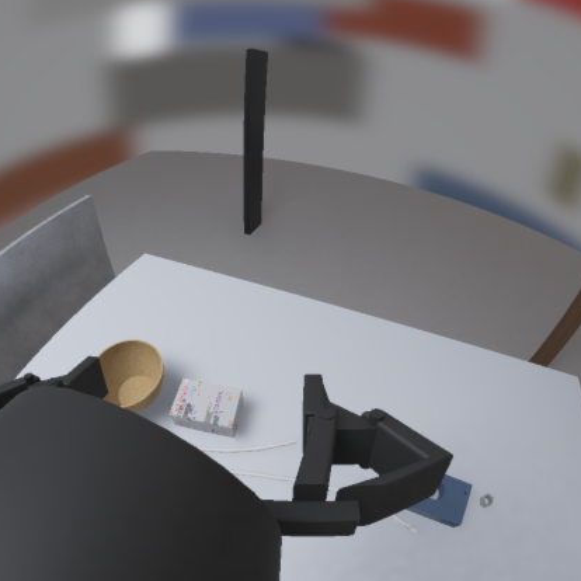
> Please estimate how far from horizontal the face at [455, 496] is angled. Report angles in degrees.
approximately 0 degrees
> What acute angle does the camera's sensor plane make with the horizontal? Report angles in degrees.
approximately 51 degrees
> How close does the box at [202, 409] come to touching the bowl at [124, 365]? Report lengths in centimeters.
approximately 2.2cm
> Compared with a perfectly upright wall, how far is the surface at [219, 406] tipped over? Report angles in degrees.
approximately 90 degrees
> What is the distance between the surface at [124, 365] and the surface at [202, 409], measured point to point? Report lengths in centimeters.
approximately 14.4cm
